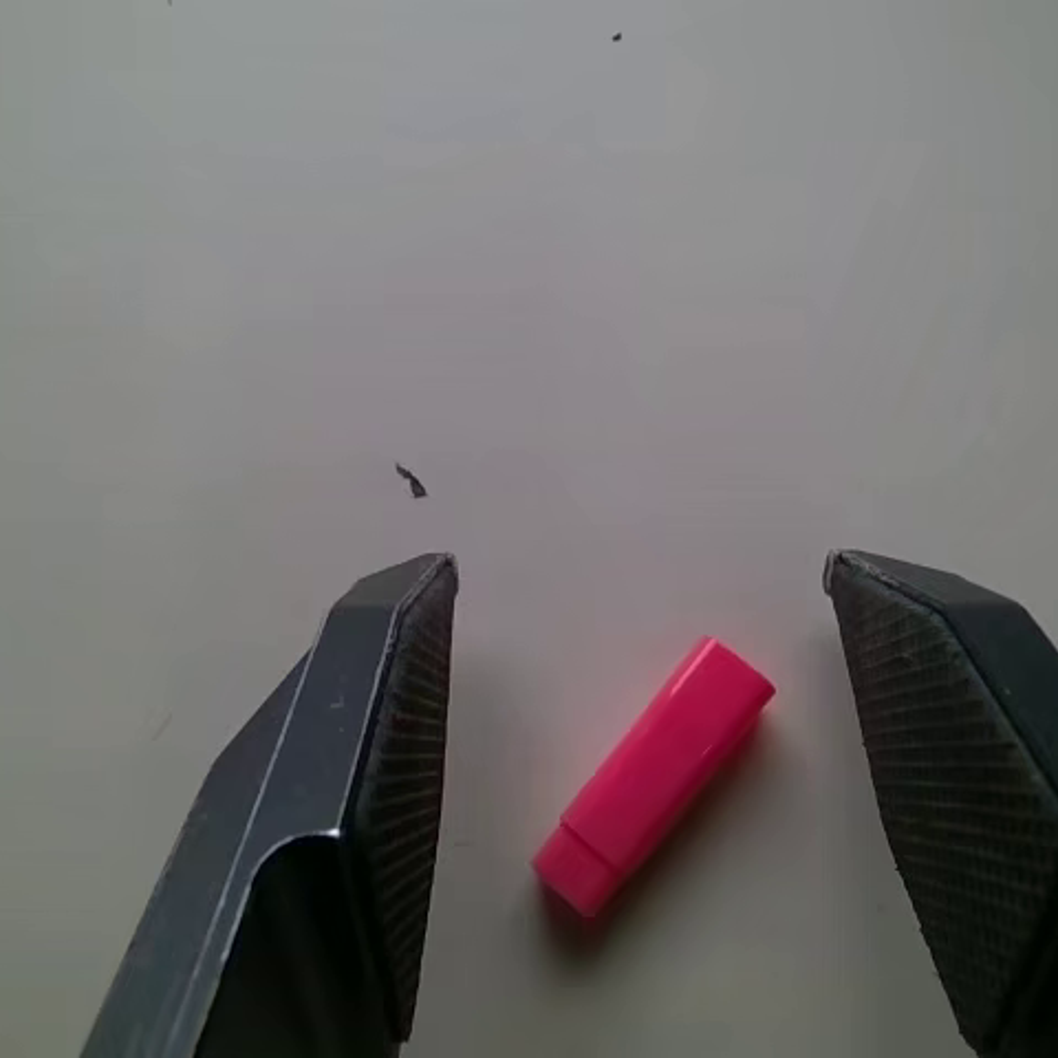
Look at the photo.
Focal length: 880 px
Physically, the pink-red cap is about 35mm in length.
From the lens, the pink-red cap is about 102mm away.
In reality, the pink-red cap is 11mm wide.
